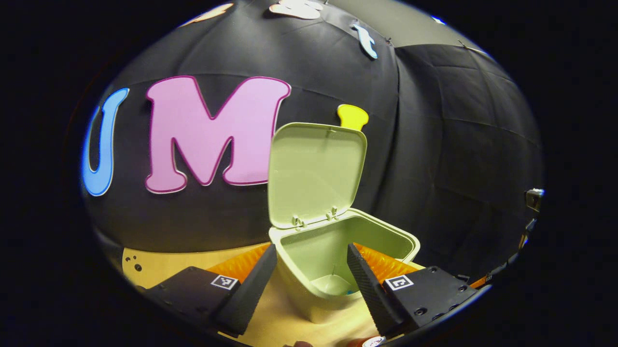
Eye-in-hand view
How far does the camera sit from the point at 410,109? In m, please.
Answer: 0.678 meters
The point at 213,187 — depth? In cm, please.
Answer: 30.8 centimeters
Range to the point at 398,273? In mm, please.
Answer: 75 millimeters
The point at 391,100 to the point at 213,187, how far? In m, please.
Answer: 0.922 meters
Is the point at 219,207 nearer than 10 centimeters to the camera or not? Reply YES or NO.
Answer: NO
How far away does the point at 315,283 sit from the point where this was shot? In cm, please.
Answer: 36.5 centimeters
